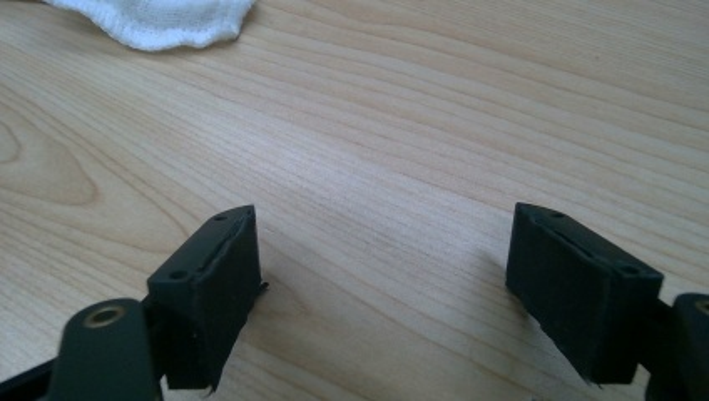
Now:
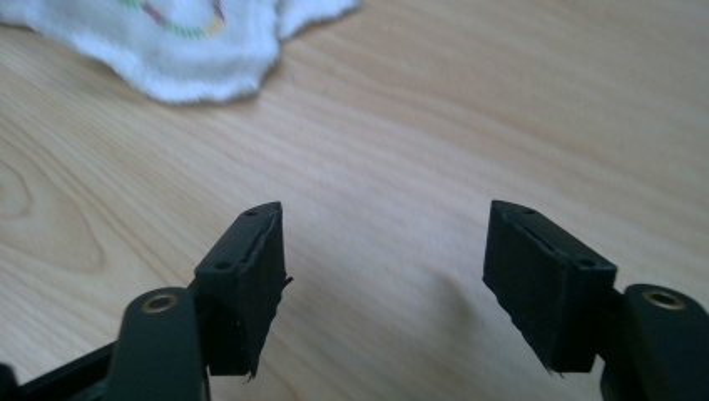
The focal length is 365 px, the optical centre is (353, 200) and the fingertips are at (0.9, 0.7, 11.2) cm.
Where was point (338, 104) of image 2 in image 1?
[318, 42]
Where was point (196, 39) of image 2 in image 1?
out of view
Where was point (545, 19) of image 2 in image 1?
out of view
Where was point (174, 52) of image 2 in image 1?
[152, 1]
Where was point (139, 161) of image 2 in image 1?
[125, 104]
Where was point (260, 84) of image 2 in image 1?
[239, 29]
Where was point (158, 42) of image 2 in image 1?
out of view
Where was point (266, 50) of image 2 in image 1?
out of view
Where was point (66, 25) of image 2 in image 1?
out of view
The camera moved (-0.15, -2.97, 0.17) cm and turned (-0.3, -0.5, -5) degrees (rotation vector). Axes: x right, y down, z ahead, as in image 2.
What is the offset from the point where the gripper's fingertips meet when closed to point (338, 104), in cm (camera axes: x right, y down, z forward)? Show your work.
Same point in image 1: (318, 42)
Lens distortion: small
Without the rotation = (318, 42) rotated by (0.3, 0.5, 5) degrees = (335, 38)
Parallax in y = 38 - 104 = -66 px
Pixels from centre = 38 - 200 = -162 px
Depth = (focal length * move down - pixels from centre * move ahead) / parallax = (365 * (-2.97) - (-162) * 0.17) / (-66) = (-1084.05 - (-27.54)) / (-66) = -1056.51 / (-66) = 16.0 cm
Right of the camera = (x - centre x) * depth / focal length = (338 - 353) * 16.0 / 365 = -0.7 cm
Down from the camera = (y - centre y) * depth / focal length = (104 - 200) * 16.0 / 365 = -4.2 cm
Offset = (right, down, depth) - fingertips = (-0.7, -4.2, 16.0) - (0.9, 0.7, 11.2) = (-1.6, -4.9, 4.8) cm
Between the fingers? no
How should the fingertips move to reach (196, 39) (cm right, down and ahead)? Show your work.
Same point in image 1: out of view, so can't triangulate
Depth by eye ≈ 15.4 cm
Right of the camera = (x - centre x) * depth / focal length = (196 - 353) * 15.4 / 365 = -6.6 cm
Down from the camera = (y - centre y) * depth / focal length = (39 - 200) * 15.4 / 365 = -6.8 cm
Offset = (right, down, depth) - fingertips = (-6.6, -6.8, 15.4) - (0.9, 0.7, 11.2) = (-7.5, -7.5, 4.2) cm
Between the fingers? no
